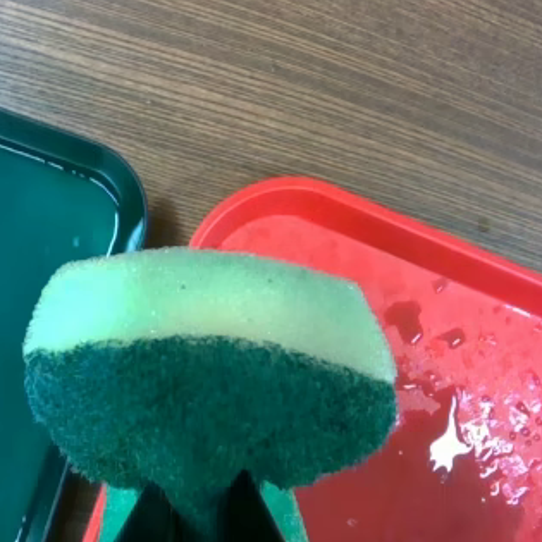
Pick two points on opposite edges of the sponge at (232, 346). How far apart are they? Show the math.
Actual size ~ 4.8 cm
Edges: (84, 474), (318, 273)
Size in pixels = sqrt((318 - 84)**2 + (474 - 273)**2) = 308 px
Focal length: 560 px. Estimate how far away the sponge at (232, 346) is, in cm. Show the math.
Depth = focal length * actual size / size in pixels = 560 * 4.8 / 308 = 8.7 cm
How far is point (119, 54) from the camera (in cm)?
23.2
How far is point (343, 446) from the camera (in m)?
0.089
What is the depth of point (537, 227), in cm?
27.4
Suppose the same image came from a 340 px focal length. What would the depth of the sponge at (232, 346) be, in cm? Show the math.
Depth = focal length * actual size / size in pixels = 340 * 4.8 / 308 = 5.3 cm
